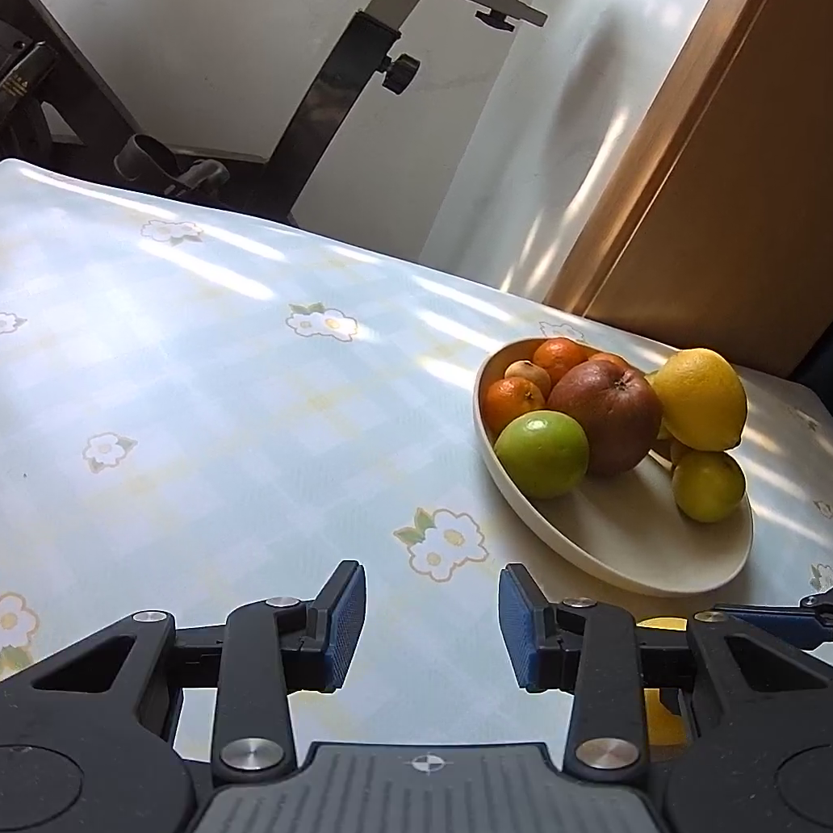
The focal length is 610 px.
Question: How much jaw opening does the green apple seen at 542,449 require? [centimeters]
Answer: 4.5 cm

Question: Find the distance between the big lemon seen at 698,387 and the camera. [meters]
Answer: 0.322 m

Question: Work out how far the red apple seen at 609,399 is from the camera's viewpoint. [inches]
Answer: 12.6 in

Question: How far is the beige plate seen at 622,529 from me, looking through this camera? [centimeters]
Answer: 32.8 cm

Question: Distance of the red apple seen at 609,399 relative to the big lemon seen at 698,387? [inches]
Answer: 2.2 in

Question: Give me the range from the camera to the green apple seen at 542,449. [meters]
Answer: 0.294 m

